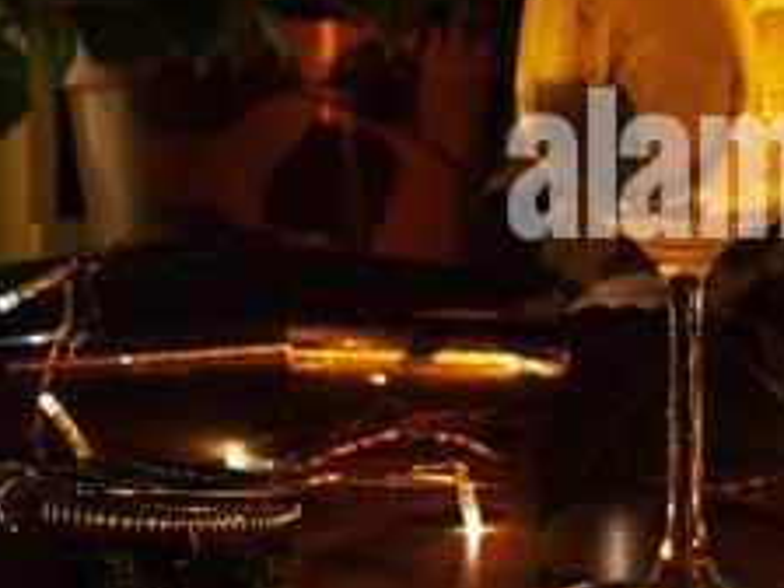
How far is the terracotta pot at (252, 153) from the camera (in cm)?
115.6
